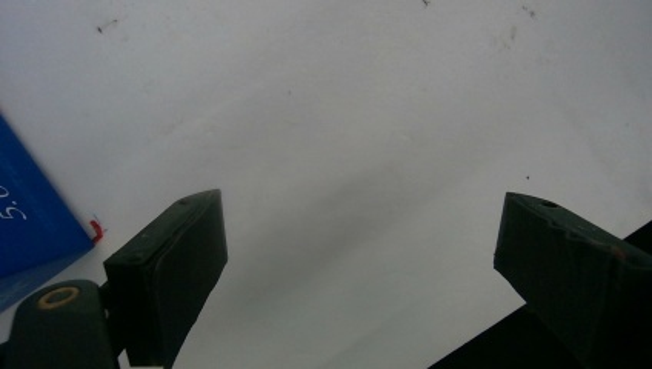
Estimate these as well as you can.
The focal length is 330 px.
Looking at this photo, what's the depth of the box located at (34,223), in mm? 131 mm.
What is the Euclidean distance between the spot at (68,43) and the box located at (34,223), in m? 0.083 m.
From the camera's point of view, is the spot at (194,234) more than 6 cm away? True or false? True.
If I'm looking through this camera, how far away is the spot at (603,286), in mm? 60 mm.
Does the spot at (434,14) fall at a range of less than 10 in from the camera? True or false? True.
